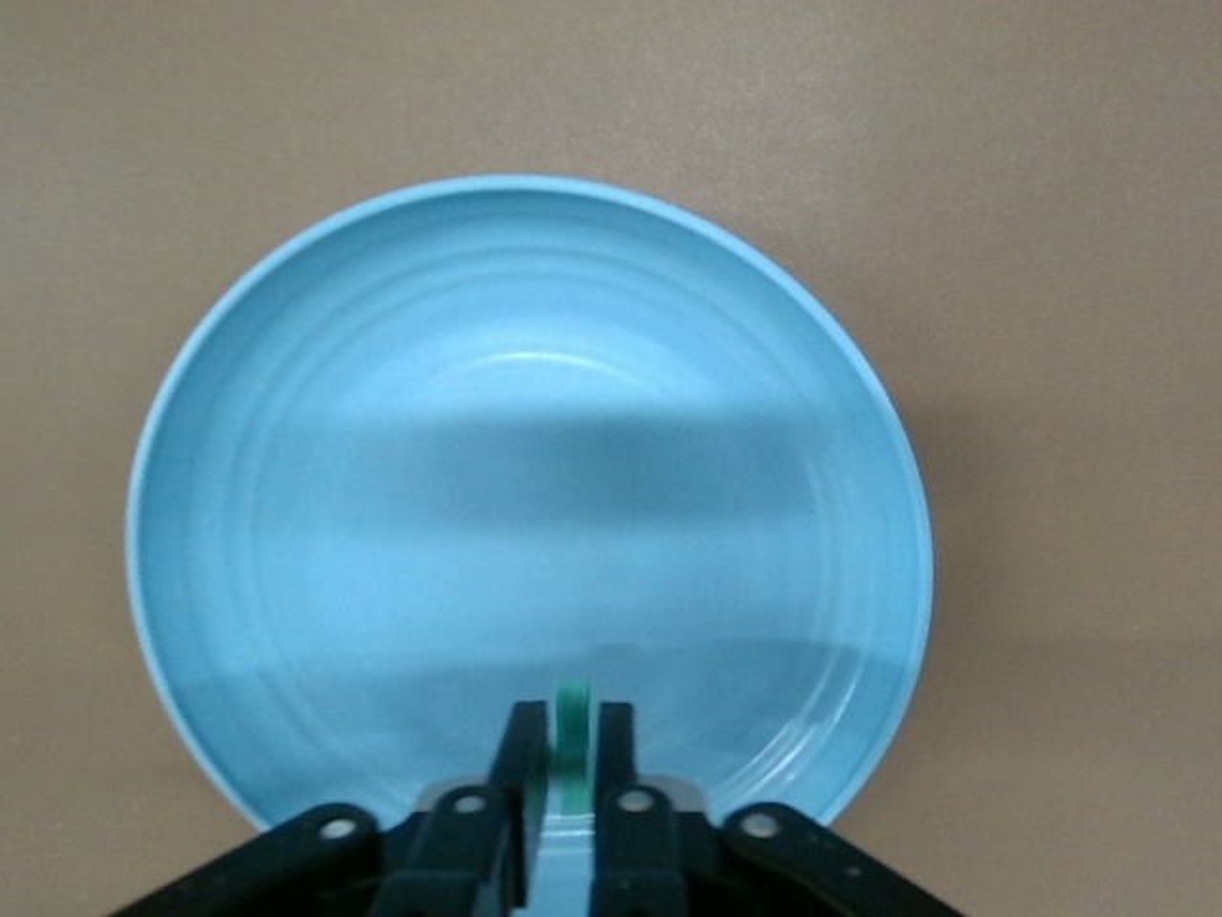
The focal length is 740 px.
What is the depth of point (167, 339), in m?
0.195
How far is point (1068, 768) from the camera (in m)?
0.214
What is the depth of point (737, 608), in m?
0.199
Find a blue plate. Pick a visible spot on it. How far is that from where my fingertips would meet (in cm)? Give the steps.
Where the fingertips would meet: at (570, 746), depth ≈ 16.4 cm
Blue plate: at (510, 438), depth ≈ 19.3 cm
Ahead = object depth - fingertip depth = 19.3 - 16.4 = 2.9 cm
Right of the fingertips ≈ -1.7 cm
Down from the fingertips ≈ -7.0 cm
Straight-line distance = √(ahead² + right² + down²) = √(2.9² + (-1.7)² + (-7.0)²) = 7.8 cm
